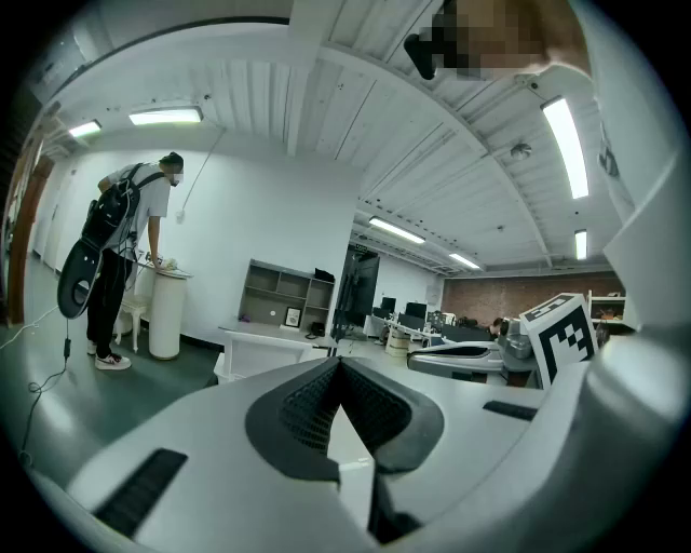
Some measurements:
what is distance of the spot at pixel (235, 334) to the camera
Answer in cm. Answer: Somewhere near 66.1 centimetres.
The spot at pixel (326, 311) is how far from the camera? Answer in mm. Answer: Its depth is about 1709 millimetres.
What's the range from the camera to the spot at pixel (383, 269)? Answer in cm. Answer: I'd estimate 437.7 centimetres.
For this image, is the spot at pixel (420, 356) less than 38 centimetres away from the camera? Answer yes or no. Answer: Yes.
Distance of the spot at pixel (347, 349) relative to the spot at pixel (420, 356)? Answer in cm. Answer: 239.6 centimetres
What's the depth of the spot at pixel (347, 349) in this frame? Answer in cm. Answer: About 233.7 centimetres from the camera.
